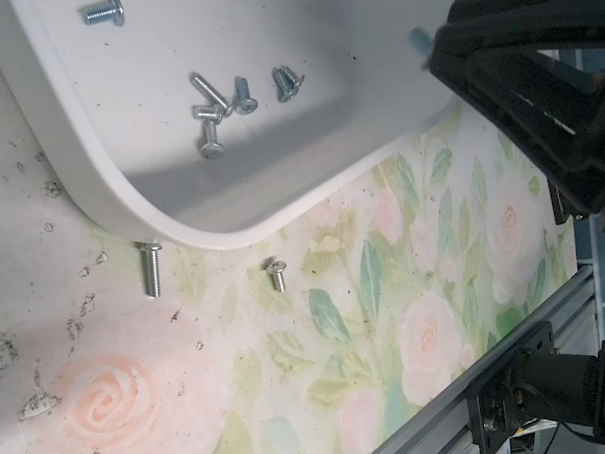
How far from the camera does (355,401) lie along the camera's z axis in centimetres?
28.7

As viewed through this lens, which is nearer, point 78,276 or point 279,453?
point 78,276

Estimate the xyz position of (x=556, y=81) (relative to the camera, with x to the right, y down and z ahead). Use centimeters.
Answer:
(8.0, -4.2, 16.2)

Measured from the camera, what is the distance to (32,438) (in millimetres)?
141

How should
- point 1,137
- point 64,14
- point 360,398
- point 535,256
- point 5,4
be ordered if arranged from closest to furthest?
point 5,4, point 1,137, point 64,14, point 360,398, point 535,256

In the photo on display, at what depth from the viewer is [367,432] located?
29.2 centimetres

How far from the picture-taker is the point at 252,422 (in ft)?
0.722

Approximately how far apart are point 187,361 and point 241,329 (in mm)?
36

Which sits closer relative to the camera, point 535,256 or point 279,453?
point 279,453

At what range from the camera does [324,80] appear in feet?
0.944

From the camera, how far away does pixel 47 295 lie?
15.4 centimetres

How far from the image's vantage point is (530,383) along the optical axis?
1.453ft

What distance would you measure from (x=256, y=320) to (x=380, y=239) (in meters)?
0.130

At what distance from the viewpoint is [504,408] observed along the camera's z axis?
0.423 meters

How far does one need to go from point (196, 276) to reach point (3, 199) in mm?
90

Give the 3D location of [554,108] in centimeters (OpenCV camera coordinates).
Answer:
(8.1, -3.4, 16.3)

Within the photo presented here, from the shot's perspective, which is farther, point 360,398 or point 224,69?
point 360,398

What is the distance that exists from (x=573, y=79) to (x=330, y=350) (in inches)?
6.93

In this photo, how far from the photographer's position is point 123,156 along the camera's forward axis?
184mm

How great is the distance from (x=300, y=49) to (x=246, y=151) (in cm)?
7.6

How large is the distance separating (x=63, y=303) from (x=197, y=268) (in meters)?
0.067

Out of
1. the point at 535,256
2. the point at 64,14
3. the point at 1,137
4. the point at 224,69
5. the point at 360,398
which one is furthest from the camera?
the point at 535,256

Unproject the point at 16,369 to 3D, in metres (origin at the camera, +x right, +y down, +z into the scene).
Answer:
(-0.110, 0.051, 0.141)
